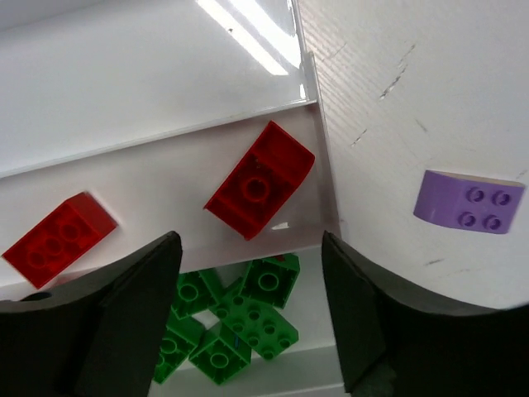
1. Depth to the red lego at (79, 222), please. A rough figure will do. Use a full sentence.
In this image, the depth of the red lego at (79, 222) is roughly 20 cm.
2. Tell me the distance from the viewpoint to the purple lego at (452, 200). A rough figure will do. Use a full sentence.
The purple lego at (452, 200) has a depth from the camera of 20 cm.
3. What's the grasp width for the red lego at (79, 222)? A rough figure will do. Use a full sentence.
A grasp on the red lego at (79, 222) requires a jaw opening of about 3 cm.
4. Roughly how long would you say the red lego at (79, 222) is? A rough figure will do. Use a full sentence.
The physical length of the red lego at (79, 222) comes to roughly 7 cm.
